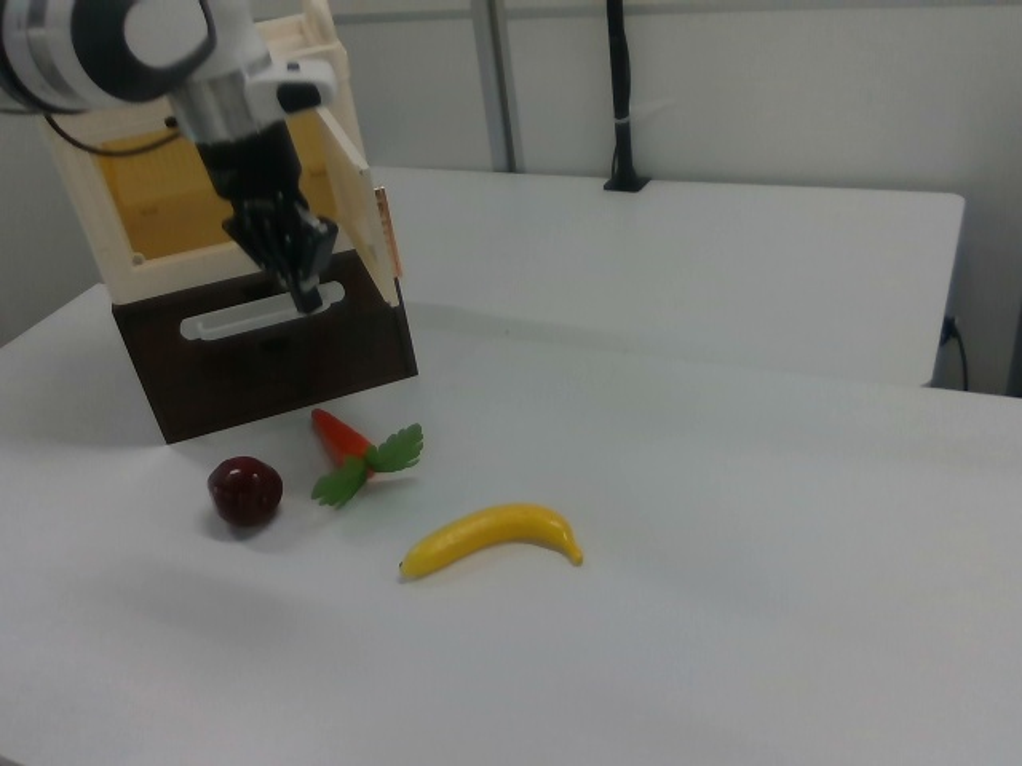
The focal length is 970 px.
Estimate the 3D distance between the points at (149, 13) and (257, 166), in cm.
15.6
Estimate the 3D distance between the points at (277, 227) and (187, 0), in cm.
20.3
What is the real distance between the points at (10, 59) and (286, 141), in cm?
20.7
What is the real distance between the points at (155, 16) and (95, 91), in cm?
6.5
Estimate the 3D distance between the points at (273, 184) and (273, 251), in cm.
7.9
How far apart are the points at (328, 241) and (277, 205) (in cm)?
5.1
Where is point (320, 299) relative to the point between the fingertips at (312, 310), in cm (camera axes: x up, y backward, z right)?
0.9, 1.3, 1.0
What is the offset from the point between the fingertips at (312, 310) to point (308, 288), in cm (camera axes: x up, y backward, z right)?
1.8, 2.6, 0.3
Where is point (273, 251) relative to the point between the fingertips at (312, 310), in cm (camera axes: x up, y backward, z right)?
4.9, 4.2, -2.5
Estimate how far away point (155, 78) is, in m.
0.663
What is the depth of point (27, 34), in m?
0.646
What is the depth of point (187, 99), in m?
0.742
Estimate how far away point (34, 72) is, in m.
0.661
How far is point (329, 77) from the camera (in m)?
0.765
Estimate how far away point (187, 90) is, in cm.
73.6
